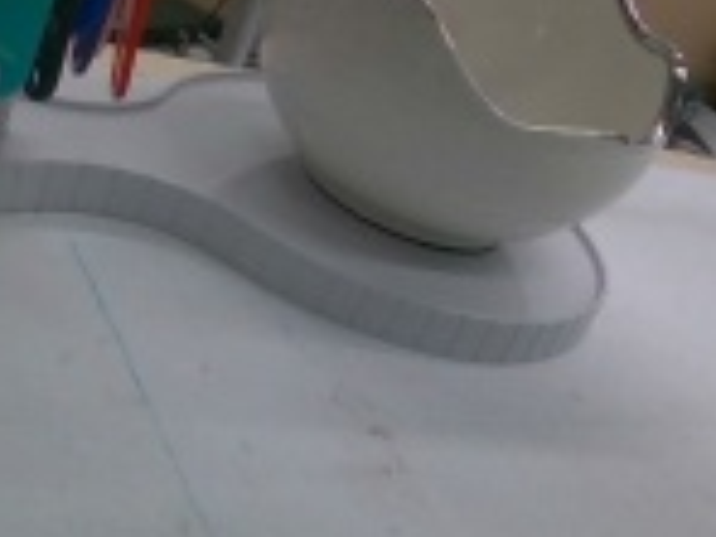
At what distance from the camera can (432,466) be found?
266 millimetres

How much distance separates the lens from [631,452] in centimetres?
31.2

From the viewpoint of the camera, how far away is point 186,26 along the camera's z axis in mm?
2418

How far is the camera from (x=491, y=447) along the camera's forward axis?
28.4cm

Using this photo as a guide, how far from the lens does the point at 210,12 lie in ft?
8.19

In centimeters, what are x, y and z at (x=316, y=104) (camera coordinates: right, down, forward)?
(-1.3, -4.9, 31.7)

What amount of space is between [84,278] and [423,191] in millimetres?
103

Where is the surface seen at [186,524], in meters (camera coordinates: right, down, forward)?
(-0.036, 0.053, 0.213)

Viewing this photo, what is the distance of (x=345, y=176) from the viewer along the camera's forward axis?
1.074 feet

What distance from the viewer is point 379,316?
30.8cm

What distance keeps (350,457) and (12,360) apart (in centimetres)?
8.4

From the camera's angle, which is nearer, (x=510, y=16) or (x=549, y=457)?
(x=549, y=457)

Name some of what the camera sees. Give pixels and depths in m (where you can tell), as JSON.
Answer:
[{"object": "cracked-egg-shaped white bowl", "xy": [466, 55]}, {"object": "white stand", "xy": [384, 263], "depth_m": 0.324}]

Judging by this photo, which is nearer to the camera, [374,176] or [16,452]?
[16,452]

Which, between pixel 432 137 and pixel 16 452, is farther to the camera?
pixel 432 137

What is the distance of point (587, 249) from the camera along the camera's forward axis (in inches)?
15.82

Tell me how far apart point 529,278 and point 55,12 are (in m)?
0.18
